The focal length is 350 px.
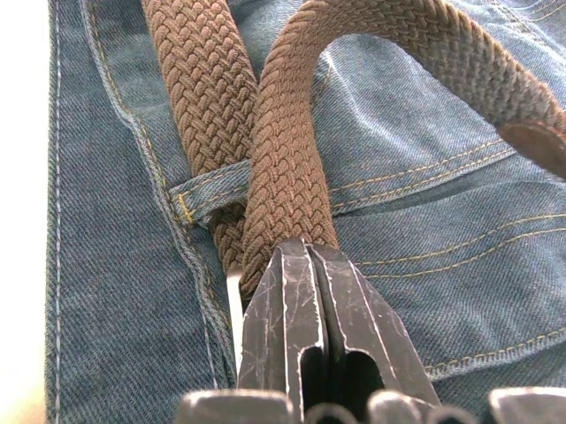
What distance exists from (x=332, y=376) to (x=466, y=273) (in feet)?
0.25

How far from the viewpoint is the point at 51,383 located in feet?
0.28

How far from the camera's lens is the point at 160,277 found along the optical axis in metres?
0.10

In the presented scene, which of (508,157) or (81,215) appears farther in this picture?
(508,157)

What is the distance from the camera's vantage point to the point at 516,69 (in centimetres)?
10.3

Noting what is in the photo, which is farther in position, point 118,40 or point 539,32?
point 539,32

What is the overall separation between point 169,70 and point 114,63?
0.104ft

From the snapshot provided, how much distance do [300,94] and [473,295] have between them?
0.280 ft

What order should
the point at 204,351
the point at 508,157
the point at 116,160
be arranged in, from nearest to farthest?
the point at 204,351
the point at 116,160
the point at 508,157

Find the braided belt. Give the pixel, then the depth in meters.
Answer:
(287,169), 0.100 meters

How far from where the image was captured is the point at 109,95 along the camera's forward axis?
124 millimetres

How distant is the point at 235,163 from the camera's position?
10.5 cm

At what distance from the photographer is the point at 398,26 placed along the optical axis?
104mm

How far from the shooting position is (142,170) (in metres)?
0.11

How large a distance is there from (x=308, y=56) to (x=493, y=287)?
97mm

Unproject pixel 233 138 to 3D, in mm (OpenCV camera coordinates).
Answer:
(-16, -23, 108)

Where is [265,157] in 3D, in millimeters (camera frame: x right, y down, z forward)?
(-5, -15, 100)

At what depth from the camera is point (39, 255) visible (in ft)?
0.34
